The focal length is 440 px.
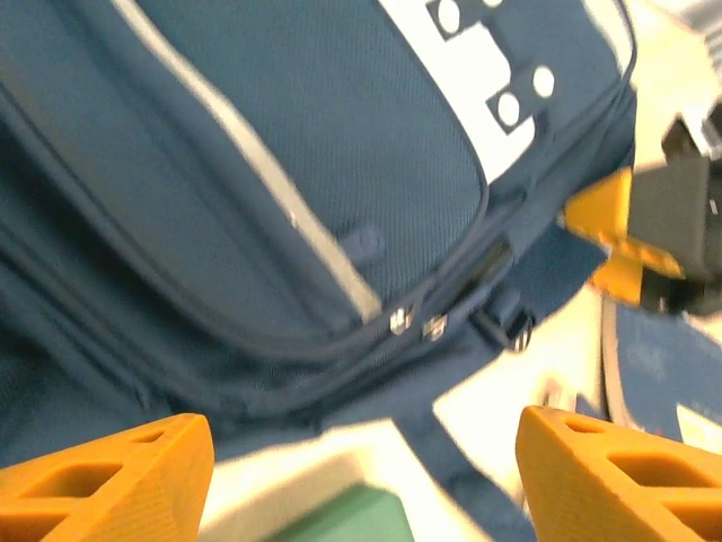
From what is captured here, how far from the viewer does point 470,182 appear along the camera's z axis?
0.661 feet

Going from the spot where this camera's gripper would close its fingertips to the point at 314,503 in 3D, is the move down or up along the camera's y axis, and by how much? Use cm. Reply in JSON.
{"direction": "down", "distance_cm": 7.3}

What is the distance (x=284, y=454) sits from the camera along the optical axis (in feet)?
0.648

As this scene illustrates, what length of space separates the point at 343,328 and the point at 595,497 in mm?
103

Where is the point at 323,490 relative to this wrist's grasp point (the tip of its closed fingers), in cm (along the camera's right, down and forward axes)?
(-1.6, 6.9, 10.9)

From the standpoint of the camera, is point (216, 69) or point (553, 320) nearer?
point (216, 69)

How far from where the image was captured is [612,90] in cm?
28.0

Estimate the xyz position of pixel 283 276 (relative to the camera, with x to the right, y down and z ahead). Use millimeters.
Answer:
(-25, 3, 152)

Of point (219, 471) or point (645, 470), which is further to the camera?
point (219, 471)

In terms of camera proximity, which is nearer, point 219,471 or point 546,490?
point 546,490

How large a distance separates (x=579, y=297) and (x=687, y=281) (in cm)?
8.1

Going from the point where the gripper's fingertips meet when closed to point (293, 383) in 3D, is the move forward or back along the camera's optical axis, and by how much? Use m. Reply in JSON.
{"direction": "forward", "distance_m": 0.065}

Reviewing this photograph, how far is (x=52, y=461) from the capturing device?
0.072 m

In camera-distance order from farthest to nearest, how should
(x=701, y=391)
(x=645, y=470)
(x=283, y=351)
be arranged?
(x=701, y=391) → (x=283, y=351) → (x=645, y=470)

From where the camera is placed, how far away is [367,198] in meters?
0.171

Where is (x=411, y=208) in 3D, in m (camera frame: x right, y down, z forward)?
(0.022, -0.024, 0.180)

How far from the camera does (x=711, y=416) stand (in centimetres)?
37.1

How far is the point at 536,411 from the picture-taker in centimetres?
8.5

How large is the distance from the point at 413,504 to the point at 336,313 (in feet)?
0.427

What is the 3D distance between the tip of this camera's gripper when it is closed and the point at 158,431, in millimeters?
40

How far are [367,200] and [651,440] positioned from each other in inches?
4.79

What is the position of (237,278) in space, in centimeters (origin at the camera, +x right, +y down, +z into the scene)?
(-4.0, 0.3, 14.8)

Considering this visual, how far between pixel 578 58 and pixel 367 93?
0.171 meters

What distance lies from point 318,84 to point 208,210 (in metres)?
0.068

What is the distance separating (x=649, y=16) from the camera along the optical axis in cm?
53.3

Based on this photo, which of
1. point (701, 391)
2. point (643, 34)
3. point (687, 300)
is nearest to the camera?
point (687, 300)

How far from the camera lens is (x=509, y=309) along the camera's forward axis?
0.220 m
